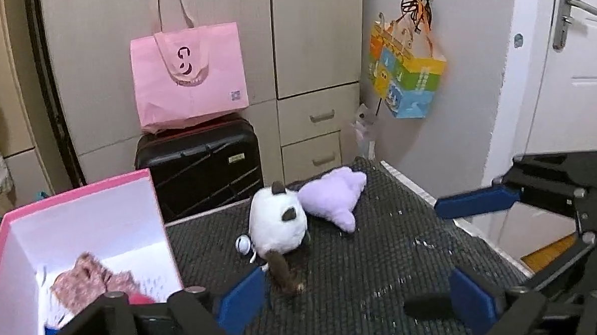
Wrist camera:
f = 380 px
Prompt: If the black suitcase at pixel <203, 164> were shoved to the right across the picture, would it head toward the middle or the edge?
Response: the middle

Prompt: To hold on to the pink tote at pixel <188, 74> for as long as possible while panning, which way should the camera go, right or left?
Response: left

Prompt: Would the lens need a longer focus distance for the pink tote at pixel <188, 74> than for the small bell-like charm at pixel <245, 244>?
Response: yes

